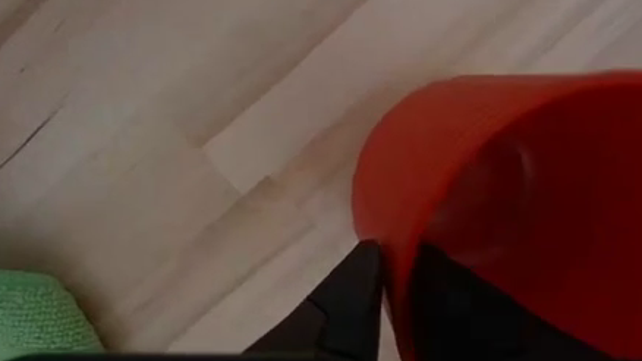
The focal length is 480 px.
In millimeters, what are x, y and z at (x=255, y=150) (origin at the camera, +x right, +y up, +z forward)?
(-23, 11, 170)

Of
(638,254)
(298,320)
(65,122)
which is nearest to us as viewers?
(298,320)

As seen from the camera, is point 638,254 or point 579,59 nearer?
point 638,254

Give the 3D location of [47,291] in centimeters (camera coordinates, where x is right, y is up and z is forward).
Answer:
(-9.1, -3.7, 16.5)

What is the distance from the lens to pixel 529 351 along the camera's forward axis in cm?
5.7

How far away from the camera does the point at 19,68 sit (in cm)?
15.9

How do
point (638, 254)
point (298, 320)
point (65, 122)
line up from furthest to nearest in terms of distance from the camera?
point (65, 122) → point (638, 254) → point (298, 320)

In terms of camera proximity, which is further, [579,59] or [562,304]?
[579,59]

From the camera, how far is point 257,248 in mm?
178

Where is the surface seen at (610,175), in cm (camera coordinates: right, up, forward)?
(8.7, 0.2, 13.5)

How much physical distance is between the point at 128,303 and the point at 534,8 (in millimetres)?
183

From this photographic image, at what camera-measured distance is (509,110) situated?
0.087 m

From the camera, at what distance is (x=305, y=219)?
0.177 metres

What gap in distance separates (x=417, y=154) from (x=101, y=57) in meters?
0.111

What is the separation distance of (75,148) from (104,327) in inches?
2.62

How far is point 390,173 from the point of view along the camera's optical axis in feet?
0.414

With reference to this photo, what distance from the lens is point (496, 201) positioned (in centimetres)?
17.4

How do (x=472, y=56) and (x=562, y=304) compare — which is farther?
(x=472, y=56)

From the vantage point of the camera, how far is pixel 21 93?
0.526 feet

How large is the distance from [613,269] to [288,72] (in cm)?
12.1

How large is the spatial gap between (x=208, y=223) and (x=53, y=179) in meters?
0.053

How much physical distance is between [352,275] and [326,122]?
9.4 centimetres

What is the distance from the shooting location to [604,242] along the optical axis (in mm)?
140
